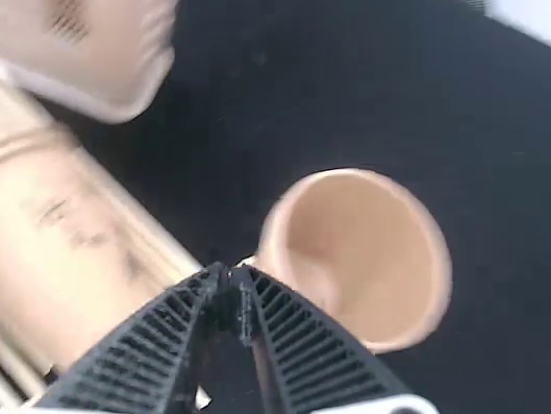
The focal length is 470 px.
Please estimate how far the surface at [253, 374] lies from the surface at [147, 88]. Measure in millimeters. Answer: 174 mm or so.
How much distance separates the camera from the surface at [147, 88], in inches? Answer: The camera is 11.1 in from the surface at [147, 88].
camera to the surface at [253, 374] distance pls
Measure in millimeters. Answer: Roughly 245 mm.
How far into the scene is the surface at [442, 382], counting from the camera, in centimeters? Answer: It's roughly 27.4 cm from the lens.
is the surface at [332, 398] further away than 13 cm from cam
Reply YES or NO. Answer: NO
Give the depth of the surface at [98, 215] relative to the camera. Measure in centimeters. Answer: Looks like 24.2 cm.
